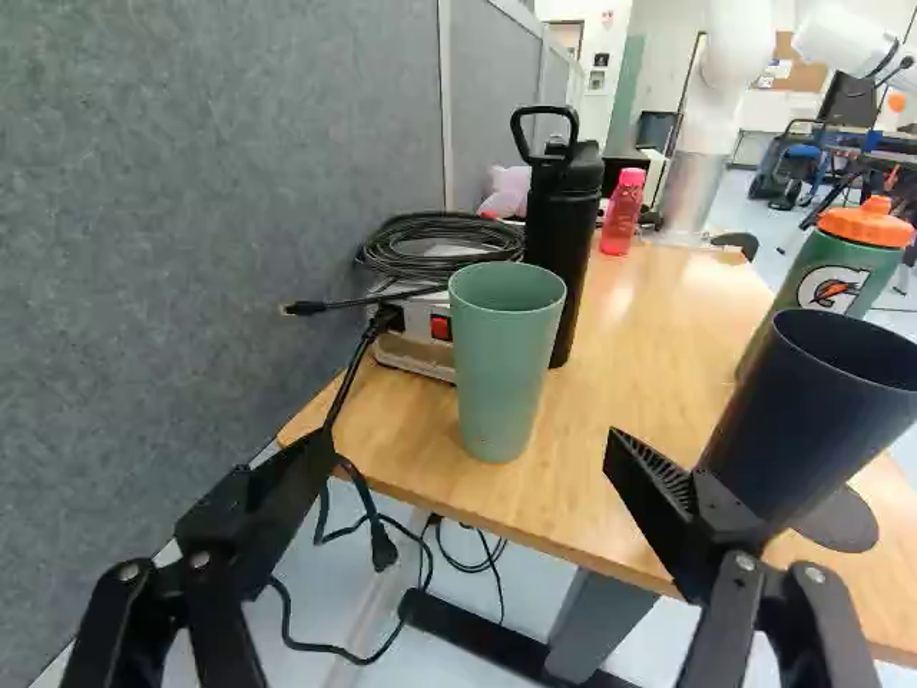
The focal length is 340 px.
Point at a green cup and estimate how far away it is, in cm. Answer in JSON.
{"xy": [502, 373], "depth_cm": 25.5}
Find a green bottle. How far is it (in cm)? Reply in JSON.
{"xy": [824, 278], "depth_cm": 32.2}
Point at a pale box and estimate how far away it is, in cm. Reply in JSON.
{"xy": [420, 353], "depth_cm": 40.9}
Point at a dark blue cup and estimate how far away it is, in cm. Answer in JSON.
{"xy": [818, 417], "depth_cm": 19.1}
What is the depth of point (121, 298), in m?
0.244
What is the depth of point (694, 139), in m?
0.779
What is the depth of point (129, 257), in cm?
24.4
